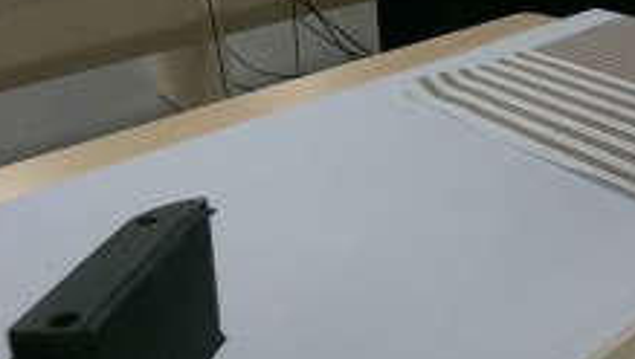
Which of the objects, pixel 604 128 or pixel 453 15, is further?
pixel 453 15

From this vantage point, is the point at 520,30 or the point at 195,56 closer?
the point at 520,30

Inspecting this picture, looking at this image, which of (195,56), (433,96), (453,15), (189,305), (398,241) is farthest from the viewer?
(195,56)

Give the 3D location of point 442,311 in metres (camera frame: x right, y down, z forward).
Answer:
(0.058, 0.060, 0.283)

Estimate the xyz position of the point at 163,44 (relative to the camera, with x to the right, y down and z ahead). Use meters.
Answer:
(-0.399, -0.357, 1.740)

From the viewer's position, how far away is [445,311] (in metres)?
0.283

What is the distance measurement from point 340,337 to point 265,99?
286 millimetres

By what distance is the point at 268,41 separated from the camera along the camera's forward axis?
6.447 feet

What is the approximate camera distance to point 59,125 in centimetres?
225.7

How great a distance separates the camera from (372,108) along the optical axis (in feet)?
1.580

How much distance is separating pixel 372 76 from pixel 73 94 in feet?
7.038

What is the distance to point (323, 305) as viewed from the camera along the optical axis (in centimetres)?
29.6

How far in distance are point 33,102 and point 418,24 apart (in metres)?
1.612

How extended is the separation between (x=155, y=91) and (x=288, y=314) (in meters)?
2.260

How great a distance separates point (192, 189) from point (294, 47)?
1700 mm

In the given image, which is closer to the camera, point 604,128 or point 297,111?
point 604,128

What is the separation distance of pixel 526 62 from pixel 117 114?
77.80 inches

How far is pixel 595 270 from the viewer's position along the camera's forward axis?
294 millimetres

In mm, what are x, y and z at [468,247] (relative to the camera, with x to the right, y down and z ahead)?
(79, 36, 322)

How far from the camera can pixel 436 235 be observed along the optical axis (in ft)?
1.092

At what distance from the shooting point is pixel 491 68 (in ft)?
1.738

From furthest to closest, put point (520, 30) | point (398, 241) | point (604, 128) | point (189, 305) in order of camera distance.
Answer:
1. point (520, 30)
2. point (604, 128)
3. point (398, 241)
4. point (189, 305)

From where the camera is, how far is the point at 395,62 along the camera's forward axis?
0.571 meters
